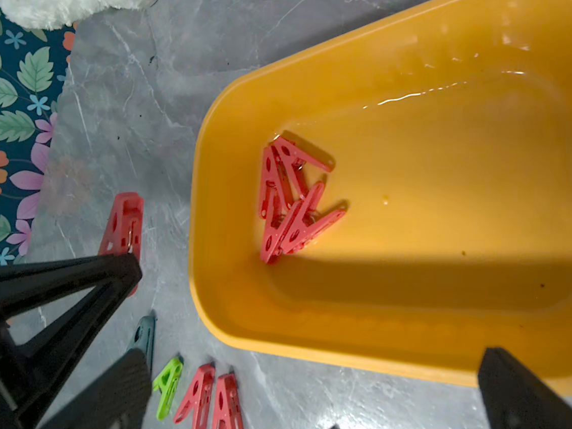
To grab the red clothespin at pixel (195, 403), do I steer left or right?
Left.
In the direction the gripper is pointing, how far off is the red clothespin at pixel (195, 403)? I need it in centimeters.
10.8 cm.
